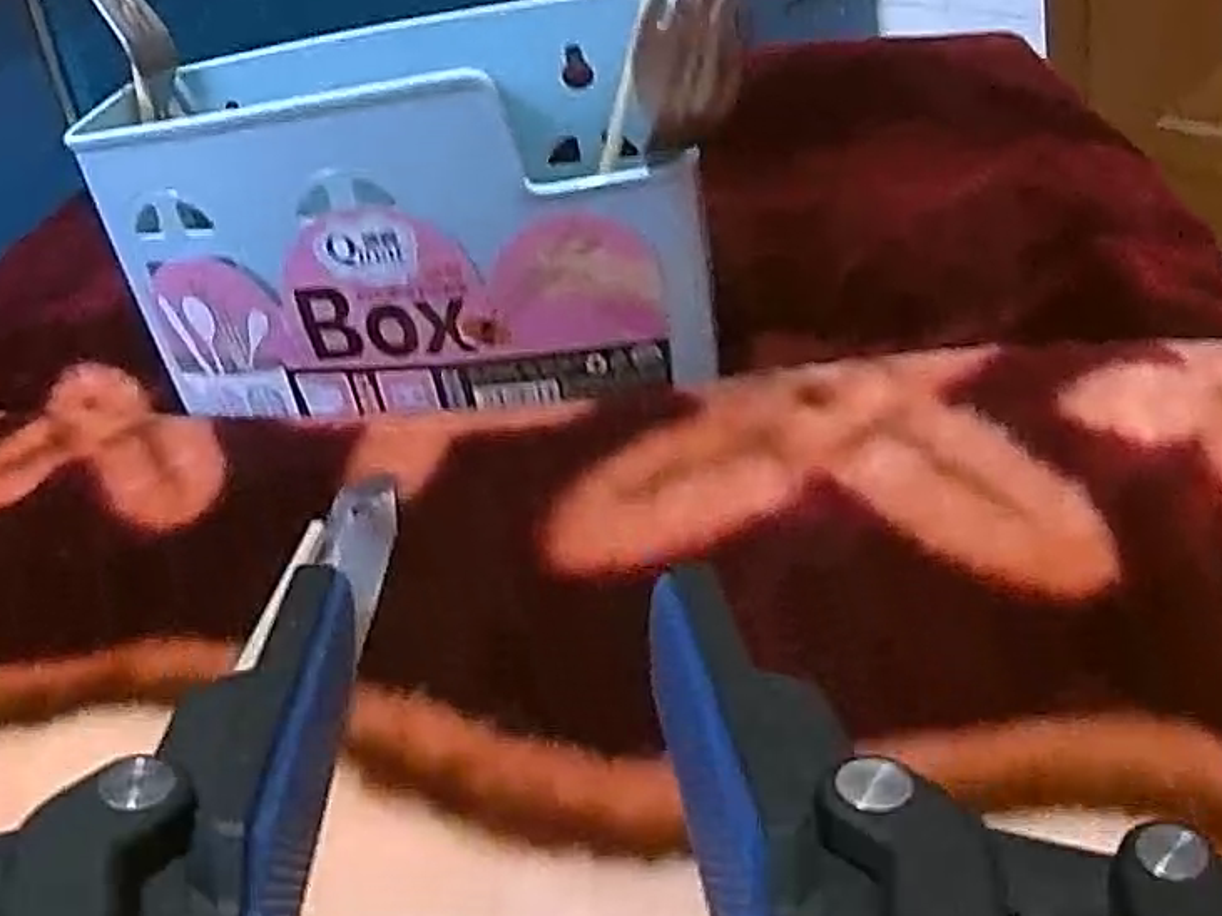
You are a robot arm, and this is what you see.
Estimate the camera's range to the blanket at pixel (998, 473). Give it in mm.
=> 230 mm
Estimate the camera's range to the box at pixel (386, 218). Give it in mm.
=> 286 mm
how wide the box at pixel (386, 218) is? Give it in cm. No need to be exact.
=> 12 cm
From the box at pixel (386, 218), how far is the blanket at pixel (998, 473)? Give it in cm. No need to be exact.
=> 18 cm
